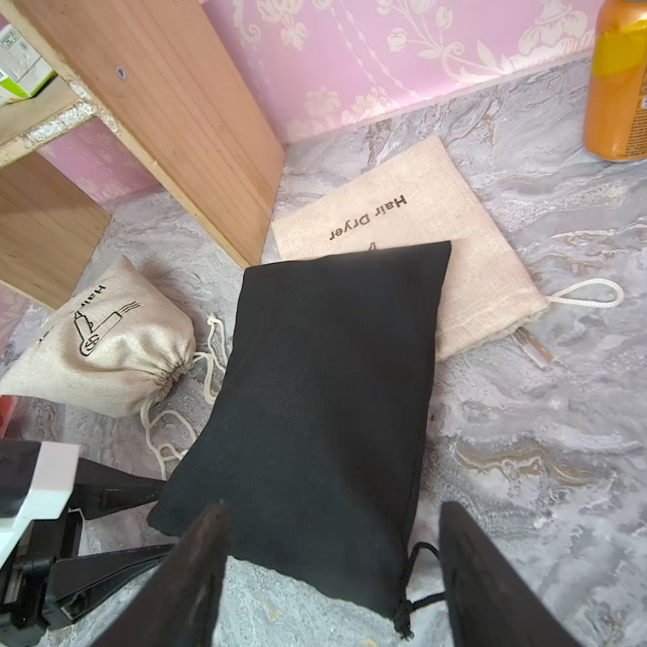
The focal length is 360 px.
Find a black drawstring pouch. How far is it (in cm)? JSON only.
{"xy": [307, 450], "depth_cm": 22.1}
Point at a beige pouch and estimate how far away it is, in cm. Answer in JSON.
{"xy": [411, 203], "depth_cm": 37.7}
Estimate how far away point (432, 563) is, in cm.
22.8
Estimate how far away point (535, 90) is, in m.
0.382
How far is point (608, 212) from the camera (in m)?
0.286
